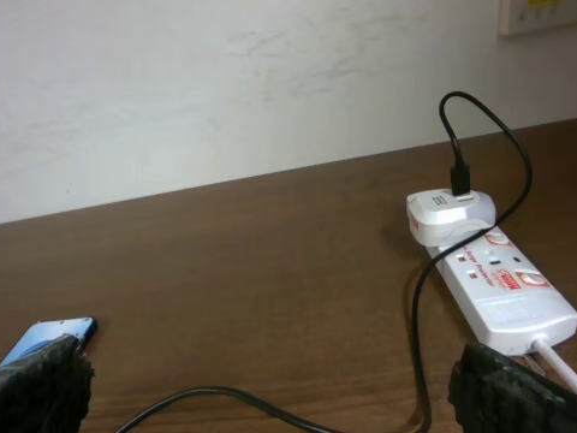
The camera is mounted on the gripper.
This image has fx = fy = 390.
Q1. To make the phone's bounding box enclose the white adapter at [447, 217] as well, do you extend it on the left or right side?
(1) right
(2) left
A1. 1

Q2. Putting the phone into the spot the white adapter currently occupies means moving it which way in the image, right or left?
(1) right
(2) left
A2. 1

Q3. When a scanner sweeps this picture from top to bottom, does it reach the phone later than the white adapter?
(1) yes
(2) no
A3. 1

Q4. In OpenGL-style texture coordinates with v = 0 at the bottom of the image, which has the greater v, the phone or the white adapter?
(1) the phone
(2) the white adapter
A4. 2

